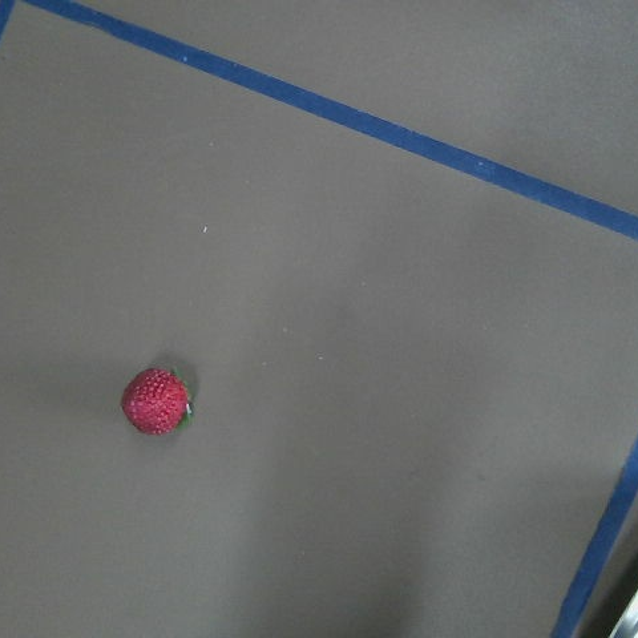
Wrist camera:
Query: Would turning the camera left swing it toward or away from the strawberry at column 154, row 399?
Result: toward
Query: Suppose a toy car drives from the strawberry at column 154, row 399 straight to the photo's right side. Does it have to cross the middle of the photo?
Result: yes
